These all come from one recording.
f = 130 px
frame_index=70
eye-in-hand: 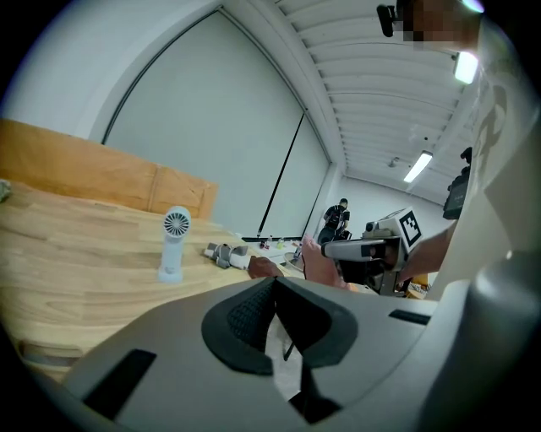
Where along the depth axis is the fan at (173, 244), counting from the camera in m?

Somewhere near 0.24 meters.

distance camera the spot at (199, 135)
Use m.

Maybe 0.84 meters.

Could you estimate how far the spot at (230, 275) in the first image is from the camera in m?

About 0.37 meters.

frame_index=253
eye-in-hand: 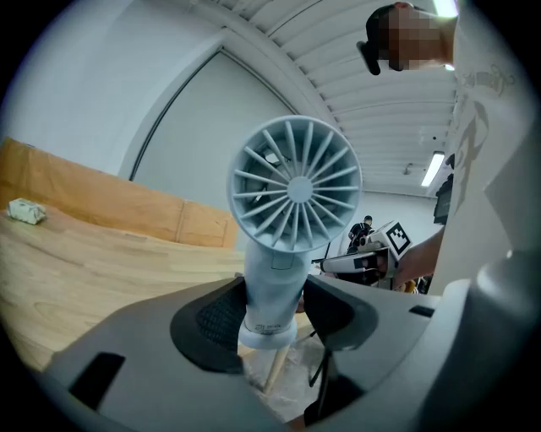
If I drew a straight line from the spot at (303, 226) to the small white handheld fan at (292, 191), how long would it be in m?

Roughly 0.02 meters in a straight line.

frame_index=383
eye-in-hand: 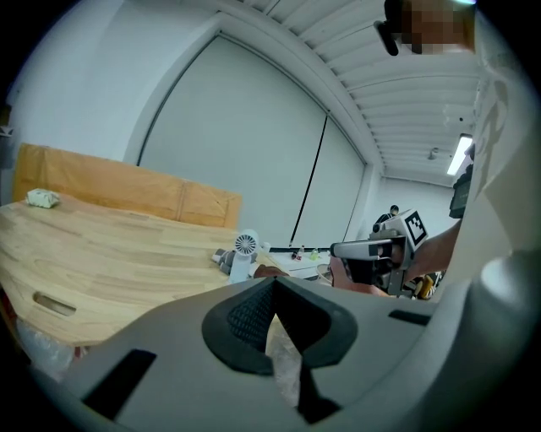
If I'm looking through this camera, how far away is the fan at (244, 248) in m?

Estimated at 0.30 meters.

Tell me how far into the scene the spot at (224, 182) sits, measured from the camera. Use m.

Estimated at 1.09 meters.

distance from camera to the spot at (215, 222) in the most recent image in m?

I'd say 0.87 meters.

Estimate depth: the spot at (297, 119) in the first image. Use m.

Approximately 1.62 meters.

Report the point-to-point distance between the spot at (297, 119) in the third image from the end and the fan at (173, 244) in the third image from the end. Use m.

Roughly 2.13 meters.

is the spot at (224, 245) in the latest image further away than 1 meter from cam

No.

